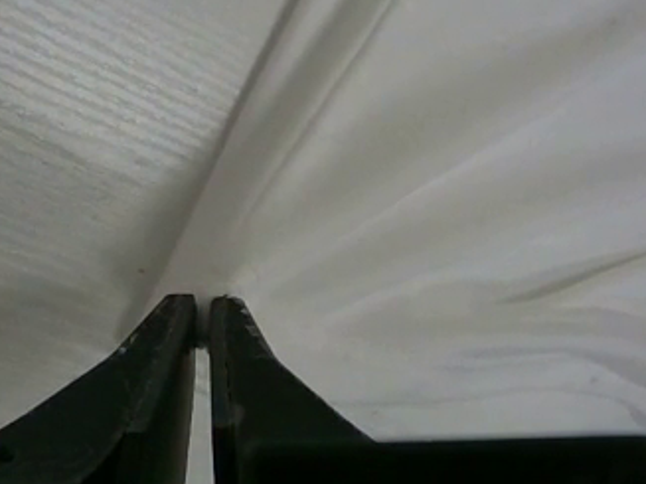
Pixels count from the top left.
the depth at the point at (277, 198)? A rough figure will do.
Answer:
Somewhere near 19 centimeters.
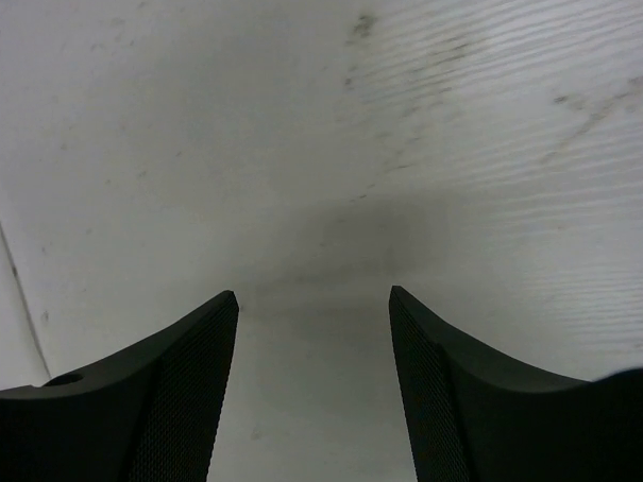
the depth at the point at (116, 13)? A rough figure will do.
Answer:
Somewhere near 16 centimeters.
